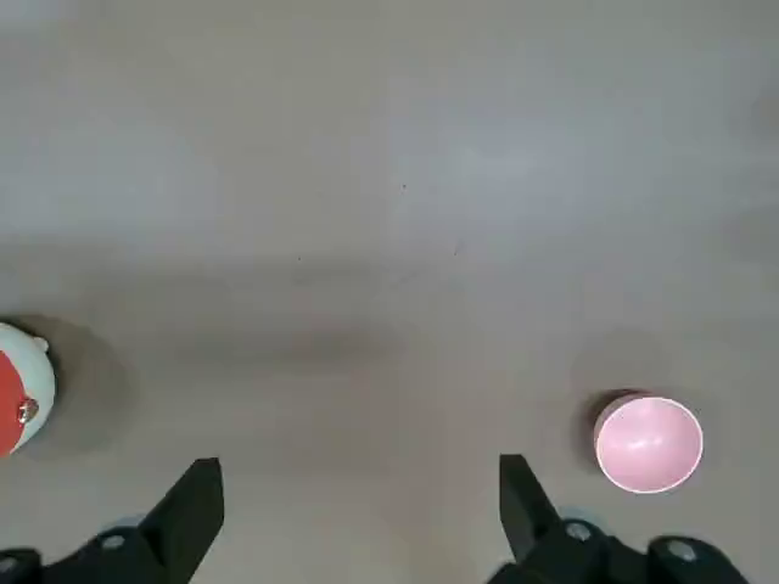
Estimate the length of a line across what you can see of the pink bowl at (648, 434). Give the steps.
Real size: about 11.8 cm
Opposite edges: (648, 396), (648, 493)
Apparent size = 493 - 396 = 97 px
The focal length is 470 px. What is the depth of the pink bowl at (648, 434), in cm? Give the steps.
Depth = focal length * real size / apparent size = 470 * 11.8 / 97 = 57.2 cm
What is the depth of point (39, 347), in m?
0.593
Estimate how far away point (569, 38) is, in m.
0.527
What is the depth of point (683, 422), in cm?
56.4
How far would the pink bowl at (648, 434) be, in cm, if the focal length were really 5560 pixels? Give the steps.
Depth = focal length * real size / apparent size = 5560 * 11.8 / 97 = 676.4 cm
